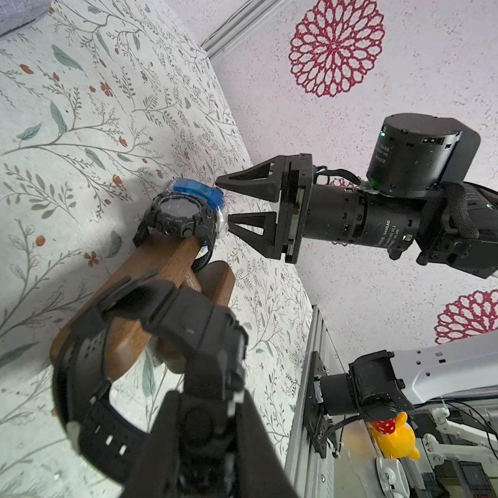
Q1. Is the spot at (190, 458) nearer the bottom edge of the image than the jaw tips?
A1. yes

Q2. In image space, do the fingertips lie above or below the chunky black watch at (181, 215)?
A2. below

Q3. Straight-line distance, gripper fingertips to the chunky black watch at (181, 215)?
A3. 0.152m

